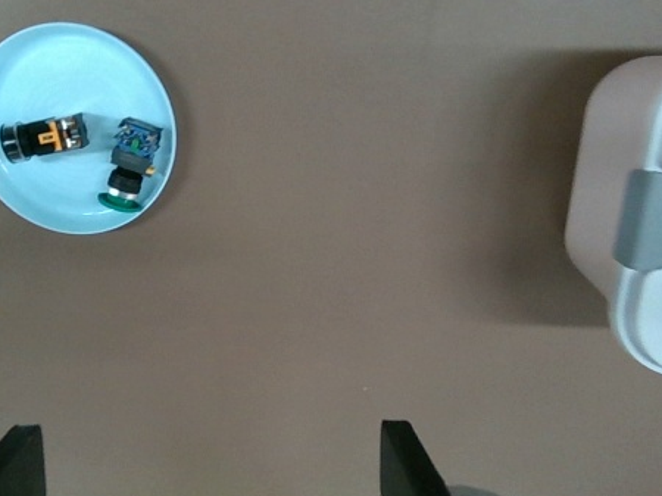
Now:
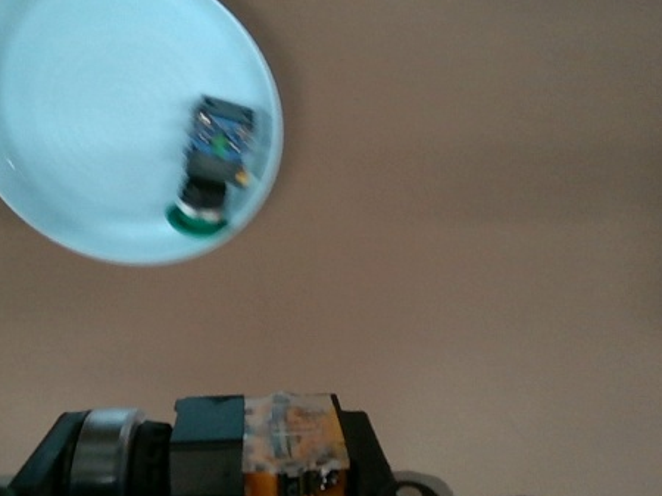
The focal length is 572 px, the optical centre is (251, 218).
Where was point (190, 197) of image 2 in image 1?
[115, 183]
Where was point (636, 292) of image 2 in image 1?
[438, 277]
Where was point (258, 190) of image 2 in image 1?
[162, 182]
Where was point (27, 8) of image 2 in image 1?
[19, 54]
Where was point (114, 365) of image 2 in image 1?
[54, 329]
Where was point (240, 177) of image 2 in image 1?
[149, 170]
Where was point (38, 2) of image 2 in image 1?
[27, 51]
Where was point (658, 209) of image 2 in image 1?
[440, 211]
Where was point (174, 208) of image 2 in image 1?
[103, 191]
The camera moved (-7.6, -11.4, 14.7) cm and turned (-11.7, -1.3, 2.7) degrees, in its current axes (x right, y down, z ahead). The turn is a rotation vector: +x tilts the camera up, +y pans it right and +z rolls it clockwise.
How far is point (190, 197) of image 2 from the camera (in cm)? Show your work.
Same point in image 1: (115, 183)
Lens distortion: small
Without the rotation = (115, 183) rotated by (11.7, 1.3, -2.7) degrees = (120, 70)
Shift in y = 70 - 197 = -127 px
Pixels from centre = 70 - 218 = -148 px
Depth = (focal length * move down - pixels from centre * move ahead) / shift = (572 * (-11.4) - (-148) * 14.7) / (-127) = (-6520.8 - (-2175.6)) / (-127) = -4345.2 / (-127) = 34.2 cm
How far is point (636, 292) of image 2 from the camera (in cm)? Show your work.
Same point in image 1: (438, 277)
Lens distortion: small
Without the rotation = (438, 277) rotated by (11.7, 1.3, -2.7) degrees = (453, 151)
Shift in x = 453 - 636 = -183 px
Pixels from centre = 453 - 251 = 202 px
Depth = (focal length * move right - pixels from centre * move ahead) / shift = (572 * (-7.6) - 202 * 14.7) / (-183) = (-4347.2 - 2969.4) / (-183) = -7316.6 / (-183) = 40.0 cm
